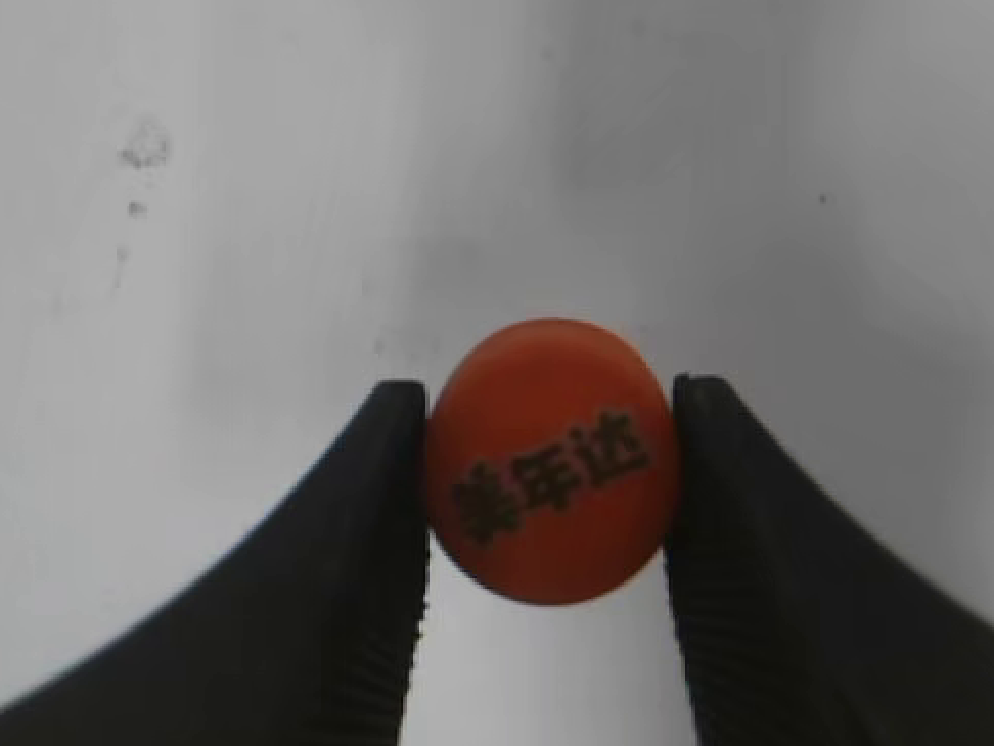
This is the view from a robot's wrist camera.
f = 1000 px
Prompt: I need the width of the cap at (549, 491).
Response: 2.7 cm

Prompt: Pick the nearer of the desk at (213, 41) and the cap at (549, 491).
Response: the cap

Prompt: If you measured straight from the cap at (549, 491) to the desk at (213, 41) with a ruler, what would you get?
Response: 9.7 cm

